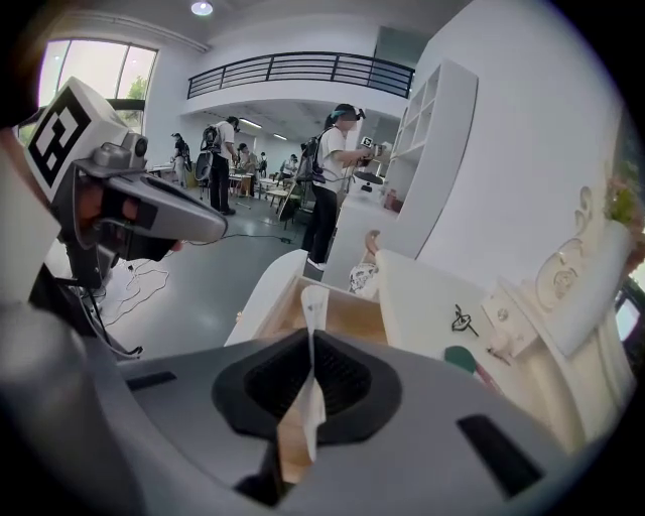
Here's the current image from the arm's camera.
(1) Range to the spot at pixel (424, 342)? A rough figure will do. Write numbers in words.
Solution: Seventeen centimetres
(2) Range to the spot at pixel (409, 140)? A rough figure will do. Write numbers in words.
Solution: One hundred four centimetres
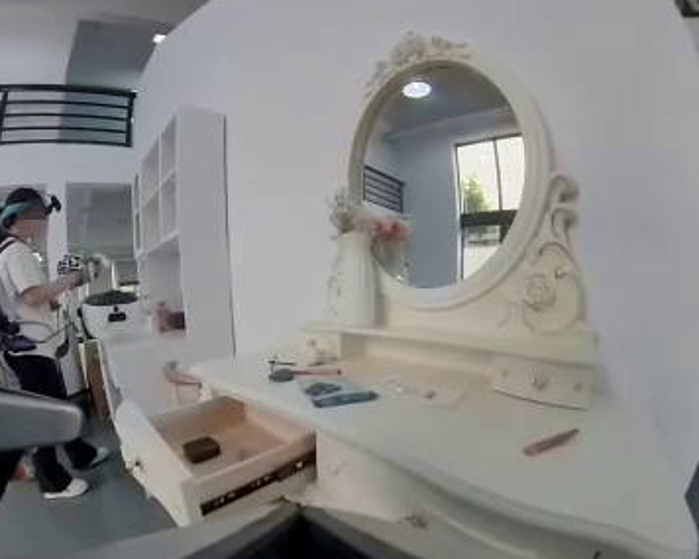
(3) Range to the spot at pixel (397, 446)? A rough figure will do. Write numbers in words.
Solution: Thirty-two centimetres
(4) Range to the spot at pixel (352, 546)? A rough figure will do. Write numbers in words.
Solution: Six centimetres
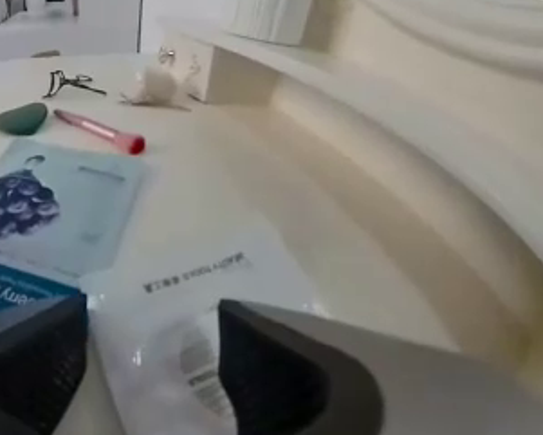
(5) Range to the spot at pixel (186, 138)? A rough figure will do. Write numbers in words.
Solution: Twenty-four centimetres
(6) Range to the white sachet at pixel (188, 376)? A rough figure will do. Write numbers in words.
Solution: Ten centimetres
